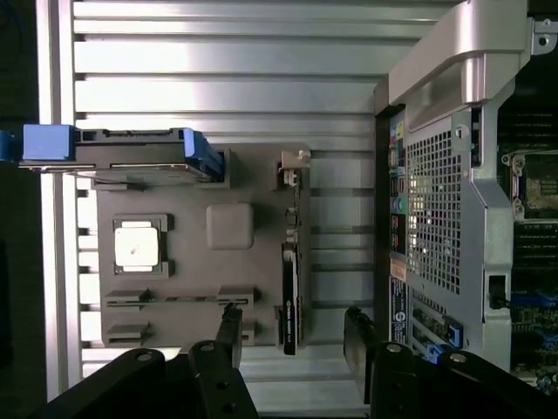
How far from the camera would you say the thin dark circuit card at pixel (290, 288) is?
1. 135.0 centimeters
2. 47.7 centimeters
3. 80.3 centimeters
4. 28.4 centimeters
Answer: 4
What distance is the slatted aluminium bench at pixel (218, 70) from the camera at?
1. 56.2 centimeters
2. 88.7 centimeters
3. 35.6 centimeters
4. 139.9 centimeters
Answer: 3
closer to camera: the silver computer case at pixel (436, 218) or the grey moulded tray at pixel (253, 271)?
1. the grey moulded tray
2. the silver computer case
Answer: 2
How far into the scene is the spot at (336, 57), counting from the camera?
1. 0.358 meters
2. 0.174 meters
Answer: 1
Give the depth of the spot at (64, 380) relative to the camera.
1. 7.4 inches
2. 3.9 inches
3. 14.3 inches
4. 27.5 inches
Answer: 3
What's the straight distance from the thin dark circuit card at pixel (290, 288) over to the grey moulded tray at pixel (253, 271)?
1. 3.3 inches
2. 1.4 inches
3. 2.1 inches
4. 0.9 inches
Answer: 1
